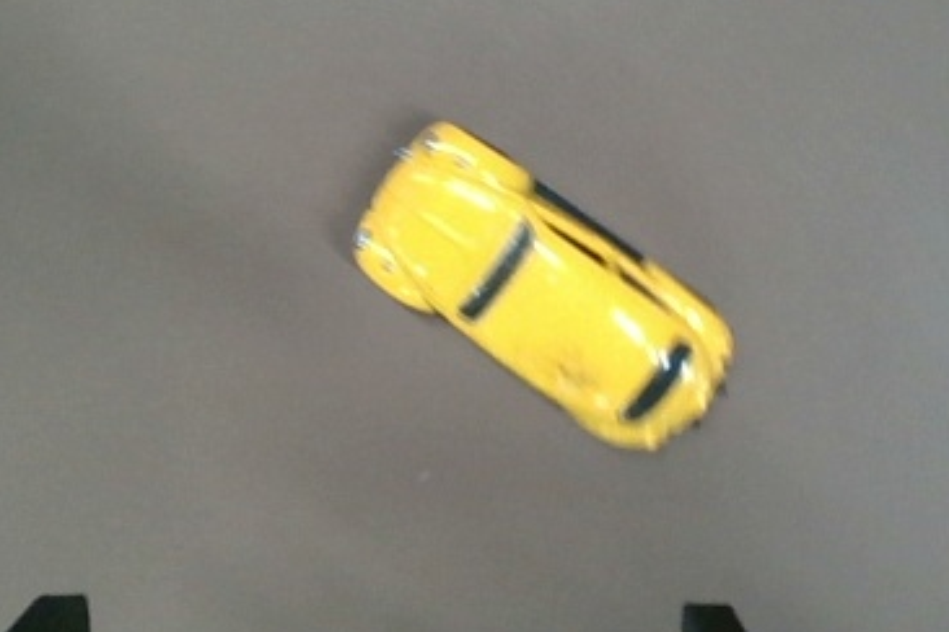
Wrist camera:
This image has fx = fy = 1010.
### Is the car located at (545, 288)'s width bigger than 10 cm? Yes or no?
no

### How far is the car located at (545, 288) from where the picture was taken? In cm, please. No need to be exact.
25 cm

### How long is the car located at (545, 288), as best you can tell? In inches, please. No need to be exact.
4 in

